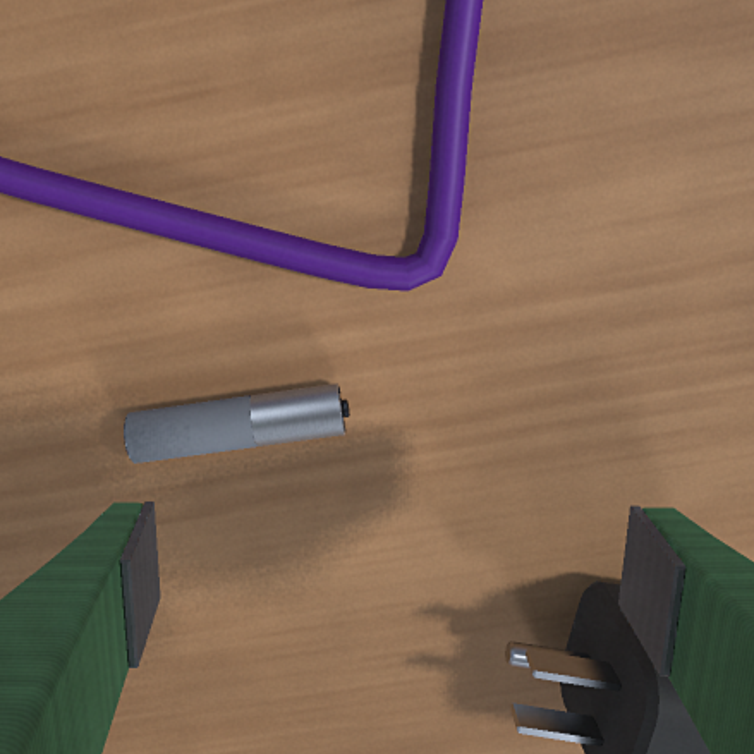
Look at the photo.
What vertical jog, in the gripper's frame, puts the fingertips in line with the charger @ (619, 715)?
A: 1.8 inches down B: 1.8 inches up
A
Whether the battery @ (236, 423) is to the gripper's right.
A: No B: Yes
A
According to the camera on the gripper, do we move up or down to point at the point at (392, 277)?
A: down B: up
B
